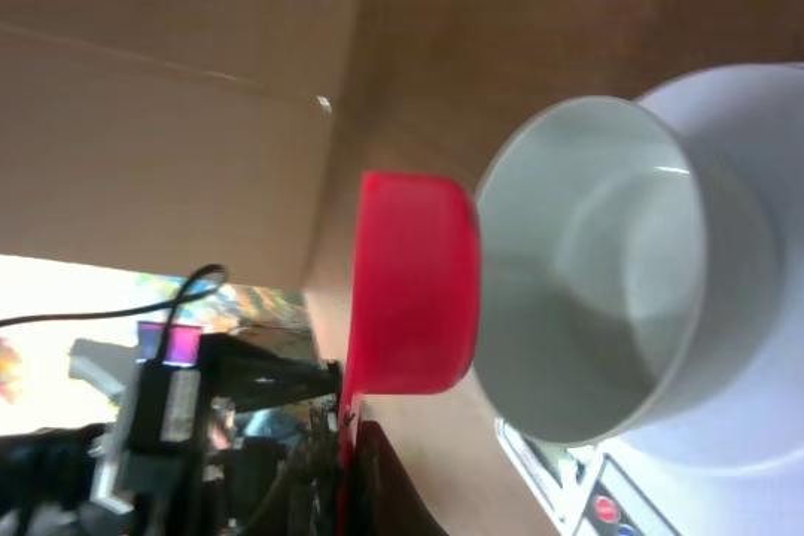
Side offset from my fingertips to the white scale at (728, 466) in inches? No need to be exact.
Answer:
right by 5
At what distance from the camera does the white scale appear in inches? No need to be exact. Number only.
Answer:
6
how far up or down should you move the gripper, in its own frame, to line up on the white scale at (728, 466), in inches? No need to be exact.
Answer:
down by 2
